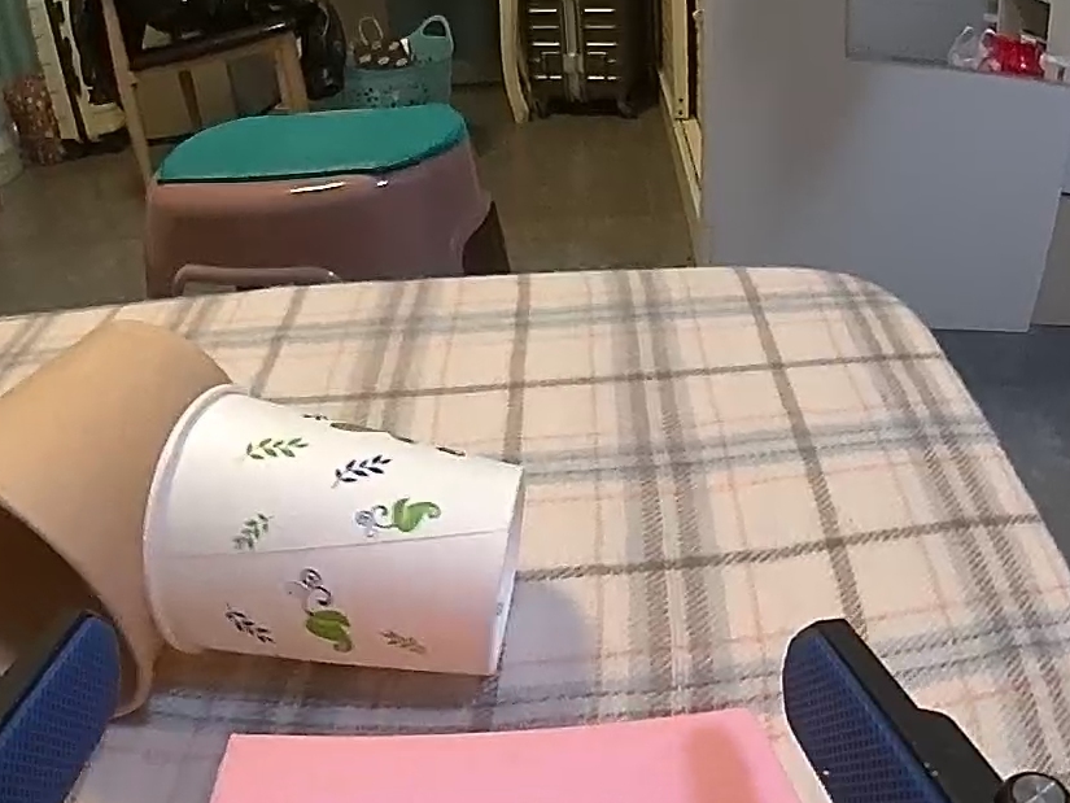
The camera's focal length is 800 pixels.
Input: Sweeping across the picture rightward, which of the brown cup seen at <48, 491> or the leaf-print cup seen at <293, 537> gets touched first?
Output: The brown cup
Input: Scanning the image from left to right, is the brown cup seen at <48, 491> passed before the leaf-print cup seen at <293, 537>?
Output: Yes
